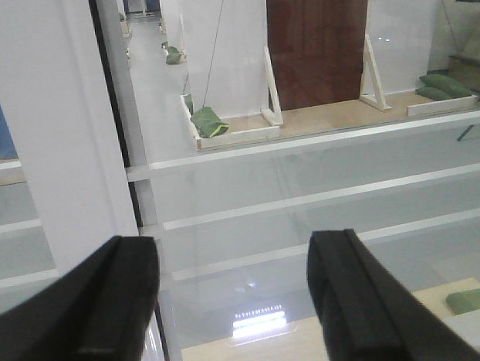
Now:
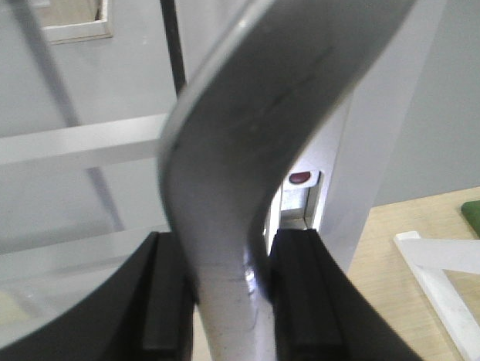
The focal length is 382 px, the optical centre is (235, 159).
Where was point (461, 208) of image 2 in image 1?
[446, 300]
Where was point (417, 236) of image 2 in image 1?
hidden
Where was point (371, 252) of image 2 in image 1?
hidden
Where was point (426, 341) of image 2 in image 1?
out of view
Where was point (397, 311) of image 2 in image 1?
out of view
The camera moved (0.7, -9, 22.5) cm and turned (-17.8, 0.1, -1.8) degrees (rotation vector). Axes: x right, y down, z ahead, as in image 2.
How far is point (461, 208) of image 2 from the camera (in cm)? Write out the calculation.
Same point in image 1: (446, 300)
Lens distortion: small
With the camera's turn undone = (446, 300) rotated by (17.8, -0.1, 1.8) degrees = (429, 181)
Parallax in x = 429 - 461 = -32 px
Pixels from centre = 429 - 235 = 194 px
Depth = (focal length * move right - pixels from centre * move ahead) / parallax = (382 * 0.7 - 194 * 22.5) / (-32) = (267.4 - 4365) / (-32) = -4097.6 / (-32) = 128.1 cm
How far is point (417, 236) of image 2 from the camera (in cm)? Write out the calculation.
Same point in image 1: hidden, so can't triangulate
Depth by eye: about 116.8 cm
